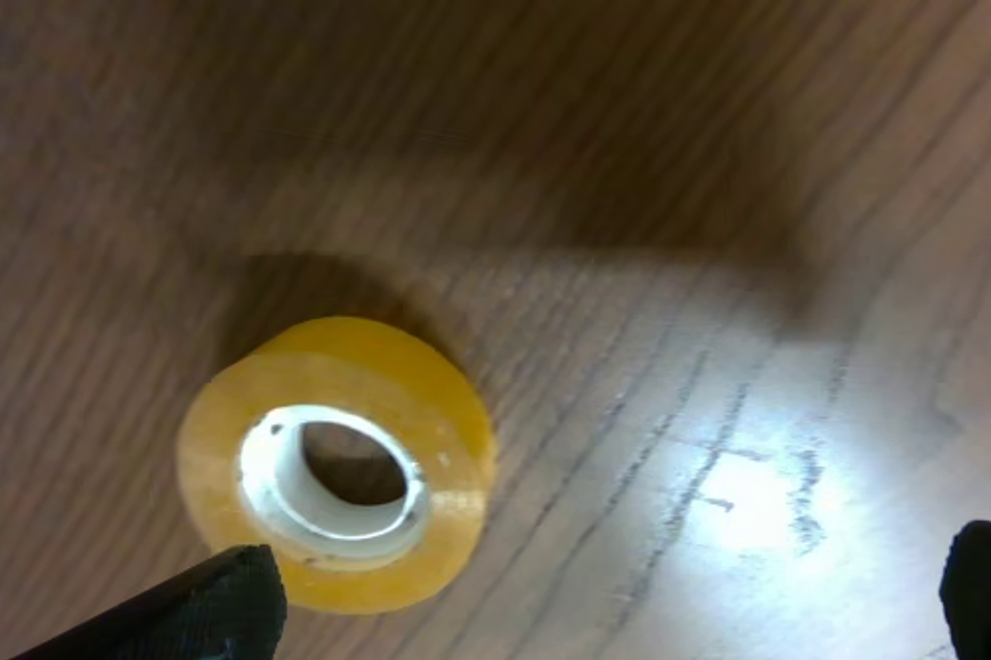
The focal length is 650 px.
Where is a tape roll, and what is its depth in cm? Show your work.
Location: (343, 371)
Opposite edges: (218, 376), (471, 550)
Size in the image = sqrt((471 - 218)^2 + (550 - 376)^2) = 307 px
True size: about 5.4 cm
Depth = focal length * true size / size in the image = 650 * 5.4 / 307 = 11.4 cm
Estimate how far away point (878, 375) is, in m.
0.126
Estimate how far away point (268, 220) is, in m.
0.117
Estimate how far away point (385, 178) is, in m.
0.114
